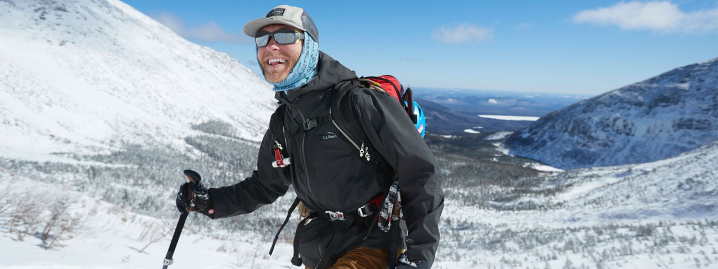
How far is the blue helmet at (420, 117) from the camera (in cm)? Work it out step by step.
Edges: (418, 103), (422, 137)
Physical size ≈ 27.5 cm
Apparent size = √((422 − 418)² + (137 − 103)²) = 34 px
Focal length ≈ 360 px
Distance = focal length × physical size ÷ apparent size = 360 × 27.5 ÷ 34 = 291.2 cm
